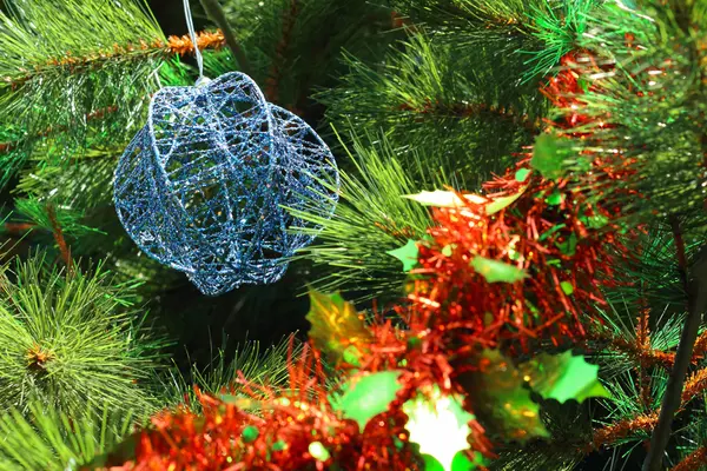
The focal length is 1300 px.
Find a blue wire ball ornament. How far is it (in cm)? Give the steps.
Pixel: (223, 183)
Edges: (119, 166), (336, 201)
Apparent span = √((336 − 119)² + (201 − 166)²) = 220 px
True span ≈ 8.0 cm
Distance from the camera = focal length × true span ÷ apparent span = 1300 × 8.0 ÷ 220 = 47.3 cm
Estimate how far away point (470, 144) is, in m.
0.515
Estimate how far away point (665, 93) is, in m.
0.322
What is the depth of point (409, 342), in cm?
31.7
